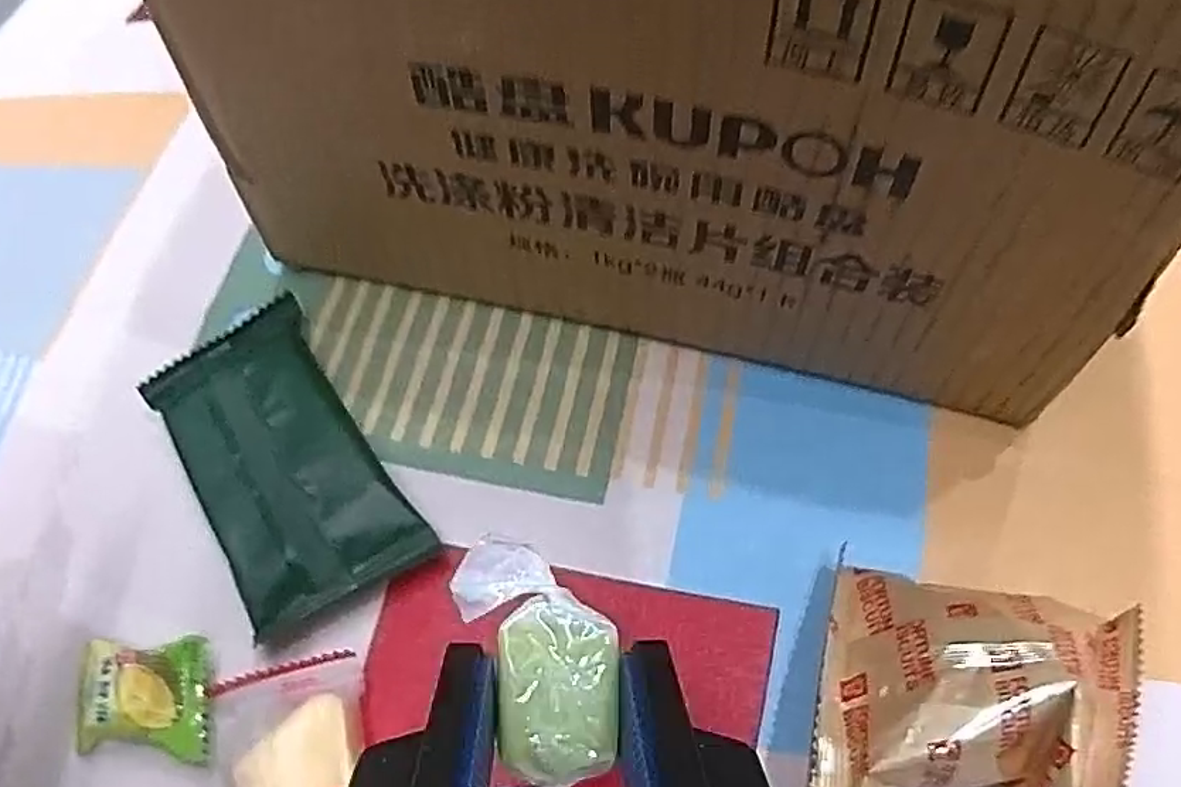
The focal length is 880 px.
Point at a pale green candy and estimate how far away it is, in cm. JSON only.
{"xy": [554, 648], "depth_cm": 11.8}
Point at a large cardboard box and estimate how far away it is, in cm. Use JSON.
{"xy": [773, 10], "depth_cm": 12.9}
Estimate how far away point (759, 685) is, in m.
0.200
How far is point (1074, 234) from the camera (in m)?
0.149
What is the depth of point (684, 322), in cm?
22.6
